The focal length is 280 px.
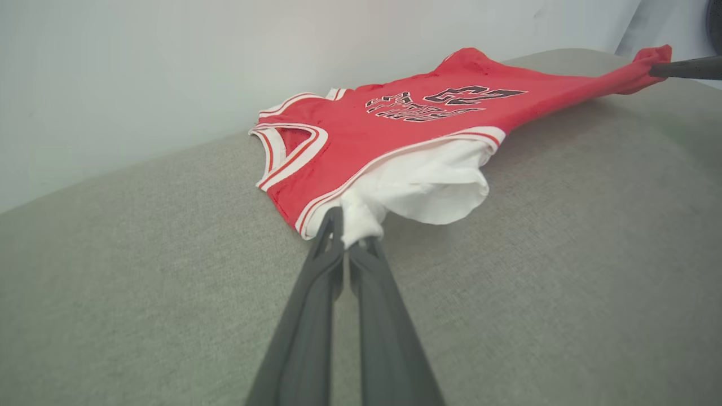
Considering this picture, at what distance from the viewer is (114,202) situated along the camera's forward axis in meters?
0.276

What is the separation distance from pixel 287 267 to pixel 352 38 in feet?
1.535

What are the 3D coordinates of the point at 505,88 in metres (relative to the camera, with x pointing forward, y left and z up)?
(0.363, -0.191, 0.137)

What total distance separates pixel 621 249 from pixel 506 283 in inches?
3.87

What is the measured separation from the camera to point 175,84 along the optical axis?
0.439 meters

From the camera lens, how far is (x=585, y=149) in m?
0.275

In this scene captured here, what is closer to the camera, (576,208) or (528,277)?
(528,277)

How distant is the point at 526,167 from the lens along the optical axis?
0.261 meters

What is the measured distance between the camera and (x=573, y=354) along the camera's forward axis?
0.508 feet

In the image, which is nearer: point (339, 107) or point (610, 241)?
point (610, 241)

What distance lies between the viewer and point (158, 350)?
6.50 inches

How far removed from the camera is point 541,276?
18.7cm

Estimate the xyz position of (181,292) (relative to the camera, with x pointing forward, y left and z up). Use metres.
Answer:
(0.192, 0.127, -0.071)

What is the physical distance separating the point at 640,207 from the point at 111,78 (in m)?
0.661

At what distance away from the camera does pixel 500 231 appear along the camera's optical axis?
8.37 inches

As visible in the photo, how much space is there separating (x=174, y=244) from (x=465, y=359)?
230 mm

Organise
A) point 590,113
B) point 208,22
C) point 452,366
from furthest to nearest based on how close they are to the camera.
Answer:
point 208,22
point 590,113
point 452,366
